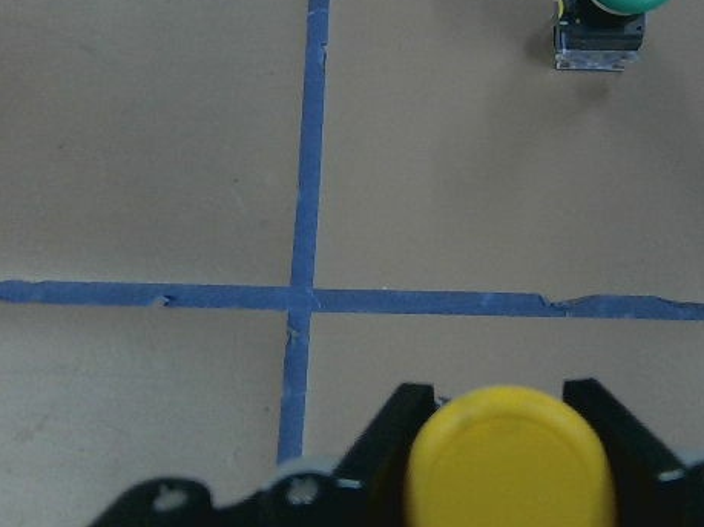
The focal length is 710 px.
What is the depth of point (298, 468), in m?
0.29
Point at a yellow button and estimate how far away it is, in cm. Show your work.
Location: (506, 458)
Opposite edges: (410, 457), (605, 457)
Apparent size = 605 - 410 = 195 px
Actual size: about 3.5 cm
Distance = focal length * actual size / apparent size = 710 * 3.5 / 195 = 12.7 cm
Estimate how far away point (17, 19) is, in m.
0.34
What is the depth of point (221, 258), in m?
0.32
